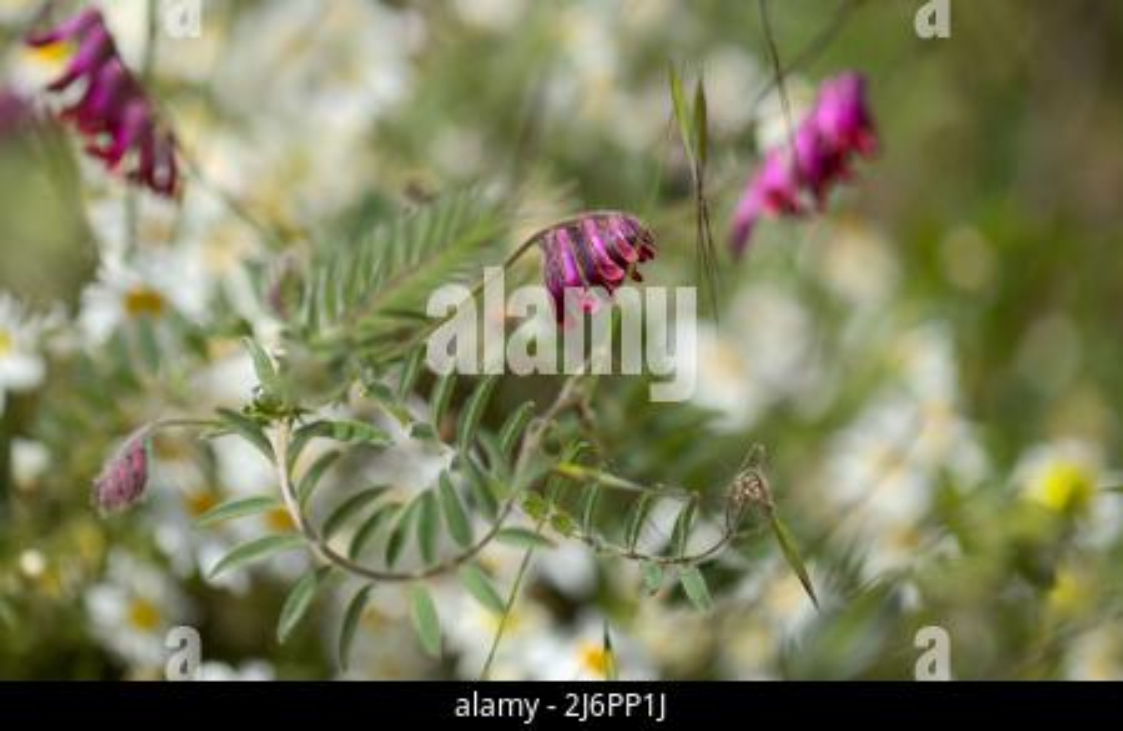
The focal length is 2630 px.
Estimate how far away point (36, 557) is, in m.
0.54
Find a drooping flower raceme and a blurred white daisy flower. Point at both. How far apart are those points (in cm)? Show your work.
Drooping flower raceme: at (809, 158), depth ≈ 52.7 cm
Blurred white daisy flower: at (143, 290), depth ≈ 56.5 cm
Gap across the image ≈ 14.2 cm
Depth gap = 56.5 − 52.7 = 3.8 cm
Total distance = √(gap across the image² + depth gap²) = √(14.2² + 3.8²) = 14.7 cm
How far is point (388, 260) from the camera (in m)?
0.51
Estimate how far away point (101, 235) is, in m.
0.59
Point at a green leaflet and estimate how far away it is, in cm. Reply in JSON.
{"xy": [258, 552], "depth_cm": 46.8}
